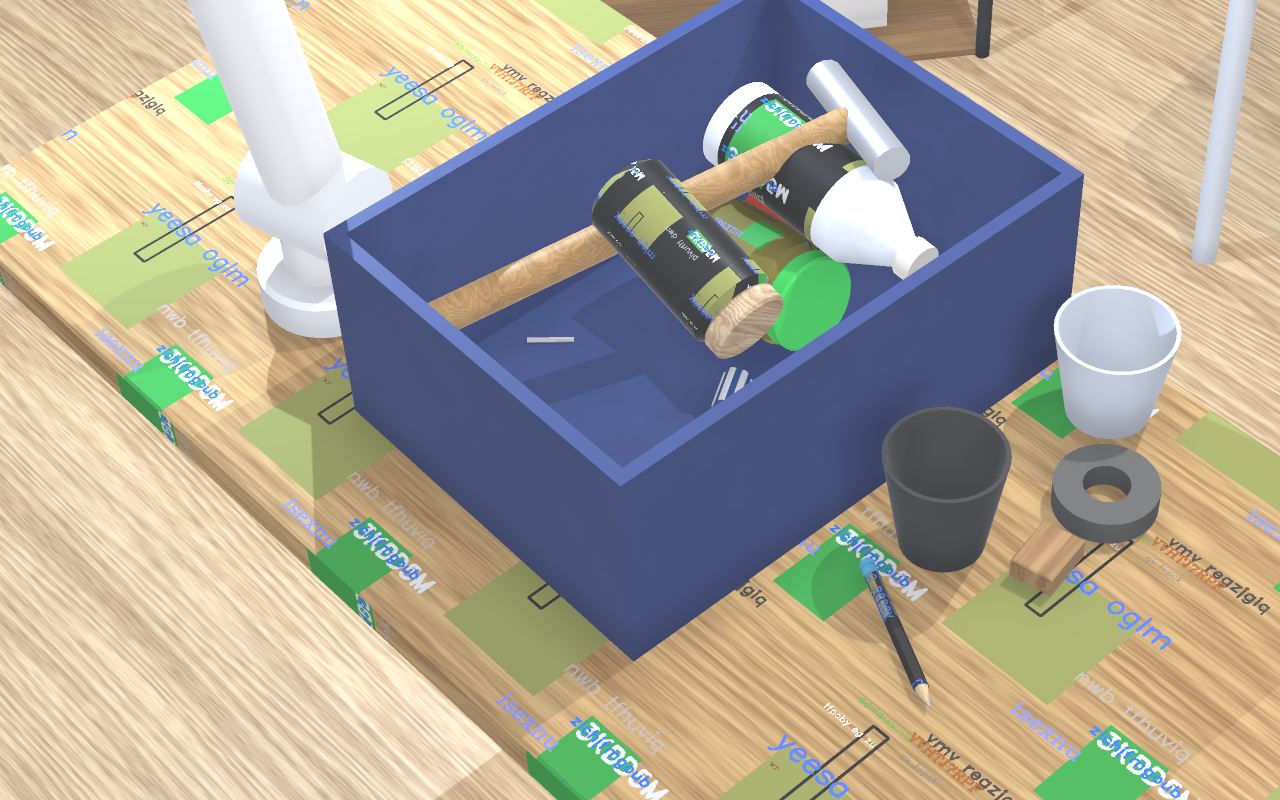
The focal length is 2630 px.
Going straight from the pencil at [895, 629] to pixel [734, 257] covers 0.26 m.
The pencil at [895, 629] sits 1.68 m from the camera.
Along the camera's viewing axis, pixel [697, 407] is 1.83 m out.
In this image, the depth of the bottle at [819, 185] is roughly 1.76 m.
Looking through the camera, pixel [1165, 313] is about 1.77 m away.
